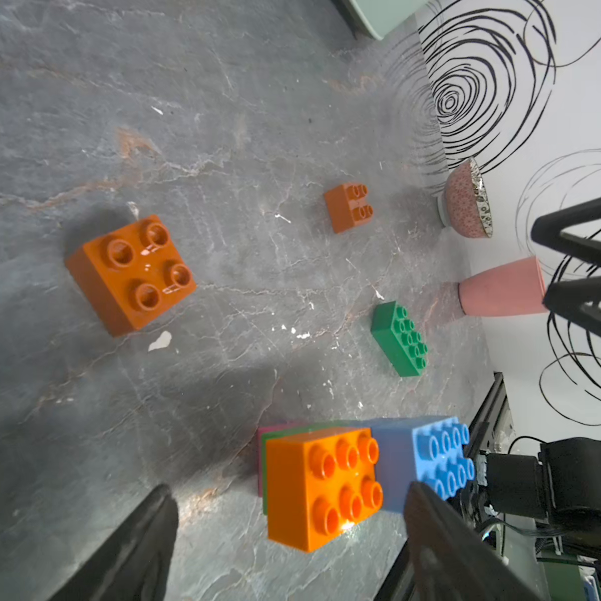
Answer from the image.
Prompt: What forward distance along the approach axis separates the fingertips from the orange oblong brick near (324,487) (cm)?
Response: 1.6 centimetres

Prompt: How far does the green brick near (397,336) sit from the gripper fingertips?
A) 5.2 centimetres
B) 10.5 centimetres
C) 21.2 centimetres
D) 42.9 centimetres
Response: C

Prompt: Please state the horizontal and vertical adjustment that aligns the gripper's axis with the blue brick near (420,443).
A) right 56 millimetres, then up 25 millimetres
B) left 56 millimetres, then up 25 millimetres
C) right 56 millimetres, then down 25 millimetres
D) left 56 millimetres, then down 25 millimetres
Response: C

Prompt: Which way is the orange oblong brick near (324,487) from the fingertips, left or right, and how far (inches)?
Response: Right 0.5 inches

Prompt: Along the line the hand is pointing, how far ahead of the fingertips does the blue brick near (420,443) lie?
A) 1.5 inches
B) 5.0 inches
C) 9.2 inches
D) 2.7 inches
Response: A

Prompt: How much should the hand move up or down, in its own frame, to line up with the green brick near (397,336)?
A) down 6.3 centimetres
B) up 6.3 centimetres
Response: A

